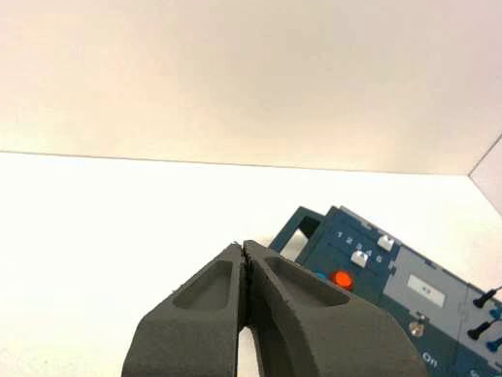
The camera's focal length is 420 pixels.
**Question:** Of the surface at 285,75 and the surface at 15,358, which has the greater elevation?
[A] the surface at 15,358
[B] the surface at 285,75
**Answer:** [B] the surface at 285,75

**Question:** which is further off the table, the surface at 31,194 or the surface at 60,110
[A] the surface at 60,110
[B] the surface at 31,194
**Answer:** [A] the surface at 60,110

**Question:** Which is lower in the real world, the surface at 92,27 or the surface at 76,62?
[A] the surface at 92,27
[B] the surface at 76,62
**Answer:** [B] the surface at 76,62

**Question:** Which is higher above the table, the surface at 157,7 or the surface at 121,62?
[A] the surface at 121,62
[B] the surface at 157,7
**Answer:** [B] the surface at 157,7

